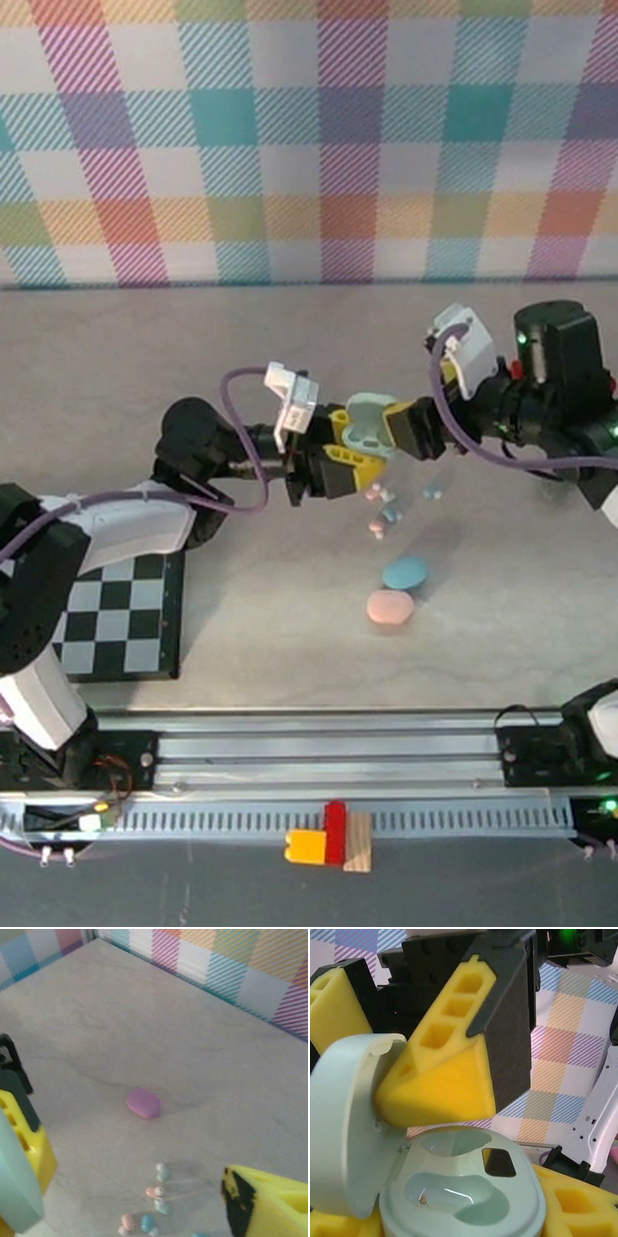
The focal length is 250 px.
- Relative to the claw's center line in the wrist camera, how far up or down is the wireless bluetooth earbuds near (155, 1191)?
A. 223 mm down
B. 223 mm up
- A. 223 mm down
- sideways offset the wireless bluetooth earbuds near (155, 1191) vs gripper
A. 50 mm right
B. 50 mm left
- A. 50 mm right
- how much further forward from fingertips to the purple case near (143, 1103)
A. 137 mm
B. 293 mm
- B. 293 mm
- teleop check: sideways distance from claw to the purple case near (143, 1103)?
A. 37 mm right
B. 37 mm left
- A. 37 mm right
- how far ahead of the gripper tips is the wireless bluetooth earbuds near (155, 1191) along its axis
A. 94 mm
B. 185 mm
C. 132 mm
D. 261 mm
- B. 185 mm
